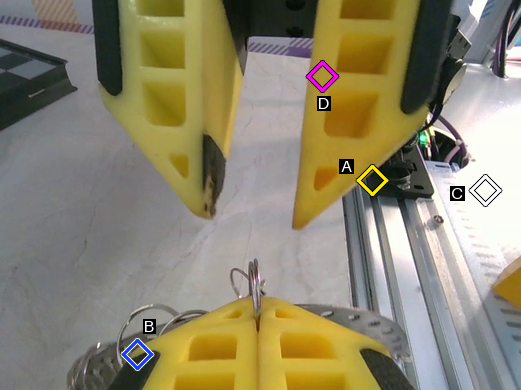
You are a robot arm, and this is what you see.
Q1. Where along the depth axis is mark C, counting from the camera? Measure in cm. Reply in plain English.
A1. The z-distance from the camera to mark C is 36.8 cm.

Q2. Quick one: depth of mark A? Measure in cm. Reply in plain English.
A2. Looking through the camera, mark A is about 35.0 cm away.

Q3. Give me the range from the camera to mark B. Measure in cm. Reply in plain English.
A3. Mark B appears at a camera distance of 6.3 cm.

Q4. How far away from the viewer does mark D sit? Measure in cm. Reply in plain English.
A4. The camera is separated from mark D by 6.7 cm.

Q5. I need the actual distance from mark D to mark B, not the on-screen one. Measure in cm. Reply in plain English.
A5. Measured in 3D, the distance from mark D to mark B is 6.8 cm.

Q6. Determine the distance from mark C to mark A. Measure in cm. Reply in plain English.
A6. Mark C and mark A sit about 14.1 cm from each other.

